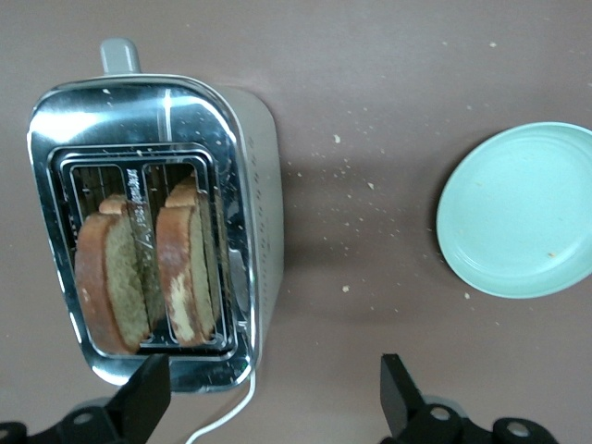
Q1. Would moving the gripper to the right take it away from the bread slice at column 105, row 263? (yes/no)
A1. Yes

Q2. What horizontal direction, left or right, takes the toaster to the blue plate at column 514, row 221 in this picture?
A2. Right

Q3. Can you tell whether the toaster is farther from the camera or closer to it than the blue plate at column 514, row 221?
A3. Closer

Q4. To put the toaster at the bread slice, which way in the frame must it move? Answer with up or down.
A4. Down

